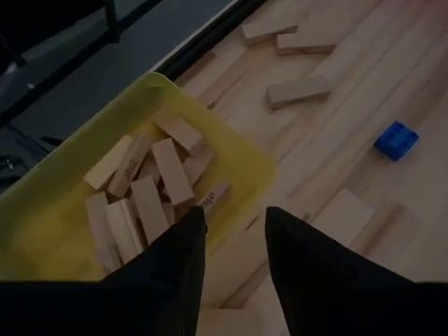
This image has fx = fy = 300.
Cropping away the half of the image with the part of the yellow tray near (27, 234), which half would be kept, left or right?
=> right
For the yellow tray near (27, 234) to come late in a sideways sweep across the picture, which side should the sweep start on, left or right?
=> right
